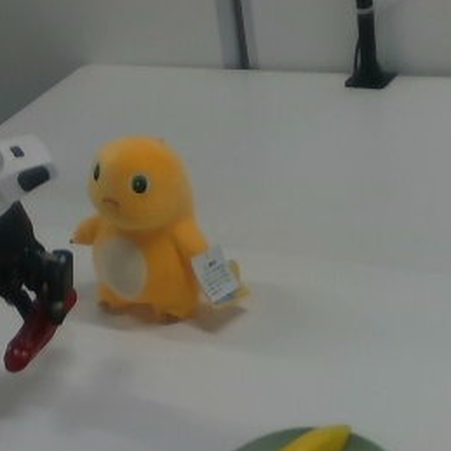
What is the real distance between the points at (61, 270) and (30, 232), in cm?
5.2
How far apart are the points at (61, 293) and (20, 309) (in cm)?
7.6
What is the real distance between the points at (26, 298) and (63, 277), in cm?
10.1
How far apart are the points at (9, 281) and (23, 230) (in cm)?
8.8
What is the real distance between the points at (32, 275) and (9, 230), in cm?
7.5
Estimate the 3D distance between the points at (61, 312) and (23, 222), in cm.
13.0
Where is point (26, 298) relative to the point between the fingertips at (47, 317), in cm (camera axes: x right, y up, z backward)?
-2.3, 2.2, 0.5
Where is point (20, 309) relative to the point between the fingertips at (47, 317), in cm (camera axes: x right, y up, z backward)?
-2.9, 1.0, 1.7
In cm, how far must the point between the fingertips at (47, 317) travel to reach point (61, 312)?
3.6
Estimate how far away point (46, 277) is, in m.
1.154
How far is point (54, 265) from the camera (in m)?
1.112
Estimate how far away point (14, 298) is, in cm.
118.5
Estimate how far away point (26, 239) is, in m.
1.100
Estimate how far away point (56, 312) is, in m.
1.180
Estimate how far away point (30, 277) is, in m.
1.134
